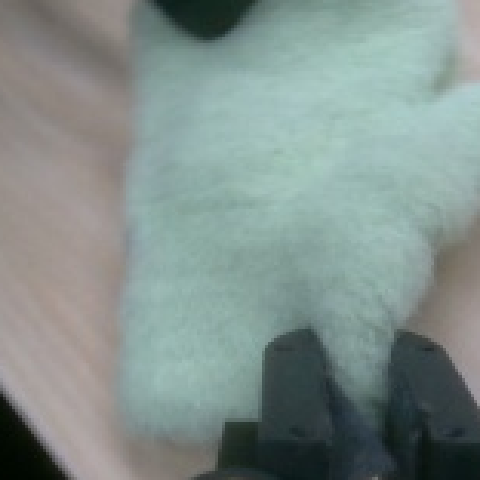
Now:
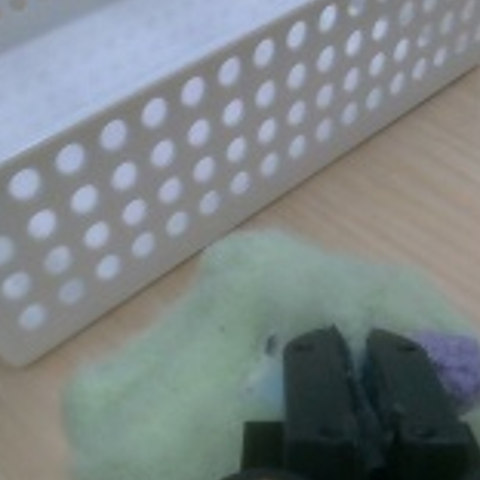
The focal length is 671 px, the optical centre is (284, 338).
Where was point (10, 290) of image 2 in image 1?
out of view
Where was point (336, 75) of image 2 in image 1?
out of view
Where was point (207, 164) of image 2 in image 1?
out of view
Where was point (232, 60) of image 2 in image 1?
out of view
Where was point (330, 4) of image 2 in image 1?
out of view
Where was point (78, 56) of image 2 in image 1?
out of view
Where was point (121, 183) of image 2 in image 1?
out of view
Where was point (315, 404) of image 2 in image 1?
on the gripper
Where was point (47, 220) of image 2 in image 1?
out of view
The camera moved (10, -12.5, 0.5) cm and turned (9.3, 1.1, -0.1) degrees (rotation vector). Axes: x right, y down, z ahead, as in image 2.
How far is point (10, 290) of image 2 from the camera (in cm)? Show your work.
Match in image 1: out of view, so can't triangulate
Depth ≈ 20.3 cm
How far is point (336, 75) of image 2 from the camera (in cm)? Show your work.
Match in image 1: out of view, so can't triangulate
Depth ≈ 25.3 cm
